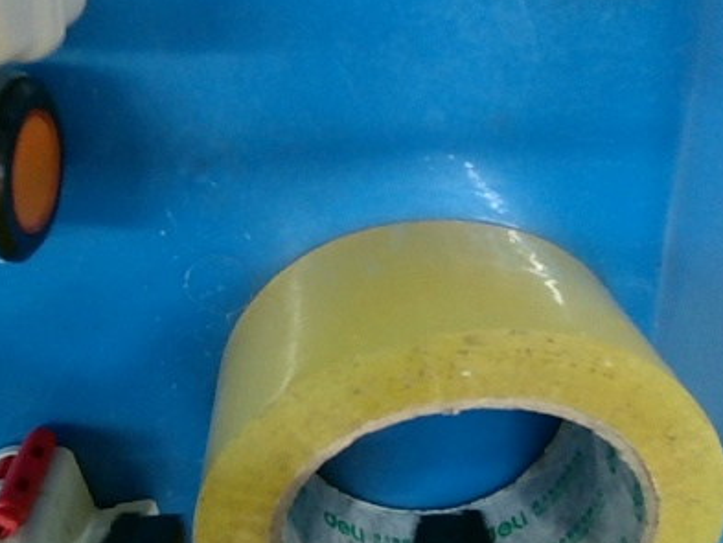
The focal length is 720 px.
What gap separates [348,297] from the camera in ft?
0.47

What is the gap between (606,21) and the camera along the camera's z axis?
5.79 inches

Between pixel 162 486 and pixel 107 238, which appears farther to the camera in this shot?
pixel 162 486

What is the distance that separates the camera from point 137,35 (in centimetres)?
14.0

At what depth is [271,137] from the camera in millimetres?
153

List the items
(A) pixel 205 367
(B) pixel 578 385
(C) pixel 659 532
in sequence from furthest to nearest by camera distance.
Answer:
(A) pixel 205 367 > (C) pixel 659 532 > (B) pixel 578 385

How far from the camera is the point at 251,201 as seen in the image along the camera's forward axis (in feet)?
0.52

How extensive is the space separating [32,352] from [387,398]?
0.10 m

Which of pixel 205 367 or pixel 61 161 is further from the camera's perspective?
pixel 205 367

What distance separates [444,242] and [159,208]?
63 mm

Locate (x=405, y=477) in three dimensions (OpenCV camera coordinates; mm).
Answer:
(13, 59, 203)

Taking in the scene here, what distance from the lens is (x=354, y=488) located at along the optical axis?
0.20 meters

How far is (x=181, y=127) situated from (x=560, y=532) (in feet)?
0.45

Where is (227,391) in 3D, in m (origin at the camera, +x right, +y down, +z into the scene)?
(-0.029, 0.026, 0.152)

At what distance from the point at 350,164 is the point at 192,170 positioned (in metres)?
0.03

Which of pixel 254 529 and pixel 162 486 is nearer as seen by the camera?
pixel 254 529

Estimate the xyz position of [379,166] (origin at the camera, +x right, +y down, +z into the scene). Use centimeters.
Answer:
(0.4, -2.3, 15.8)

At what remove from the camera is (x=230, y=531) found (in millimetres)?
141

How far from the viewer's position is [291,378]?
0.428 ft

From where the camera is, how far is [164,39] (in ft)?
0.46

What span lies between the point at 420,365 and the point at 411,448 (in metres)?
0.08

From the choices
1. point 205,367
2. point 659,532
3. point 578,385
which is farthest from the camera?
point 205,367

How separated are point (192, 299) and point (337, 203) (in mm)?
42
